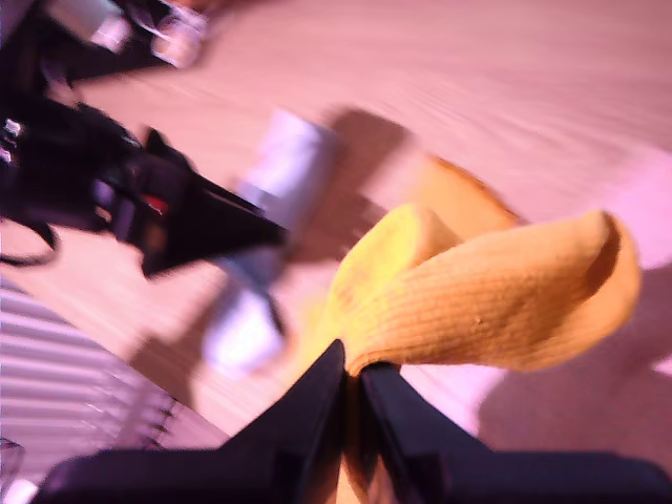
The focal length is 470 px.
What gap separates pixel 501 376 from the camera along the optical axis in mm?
279

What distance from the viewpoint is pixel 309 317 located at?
1.223 feet

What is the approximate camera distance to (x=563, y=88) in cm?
33.5

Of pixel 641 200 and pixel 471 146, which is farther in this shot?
pixel 471 146

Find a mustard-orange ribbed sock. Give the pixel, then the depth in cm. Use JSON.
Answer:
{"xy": [494, 305], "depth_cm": 11.7}

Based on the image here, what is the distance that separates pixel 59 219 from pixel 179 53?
0.386 meters

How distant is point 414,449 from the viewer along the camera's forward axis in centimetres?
7.5

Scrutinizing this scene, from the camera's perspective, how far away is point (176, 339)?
1.421 ft

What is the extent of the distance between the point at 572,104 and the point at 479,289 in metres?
0.270

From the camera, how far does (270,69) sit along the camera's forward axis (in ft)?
1.606

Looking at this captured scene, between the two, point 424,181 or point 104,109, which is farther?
point 104,109

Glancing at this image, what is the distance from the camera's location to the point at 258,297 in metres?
0.383

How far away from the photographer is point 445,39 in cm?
39.7

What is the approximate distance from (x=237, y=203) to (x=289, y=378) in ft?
0.461

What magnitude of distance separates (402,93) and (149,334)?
0.319m

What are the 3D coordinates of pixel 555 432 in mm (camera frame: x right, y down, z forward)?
(115, 96, 258)

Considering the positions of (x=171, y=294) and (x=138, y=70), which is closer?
(x=171, y=294)

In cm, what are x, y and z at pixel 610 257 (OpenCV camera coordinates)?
(7.5, 0.1, 13.4)
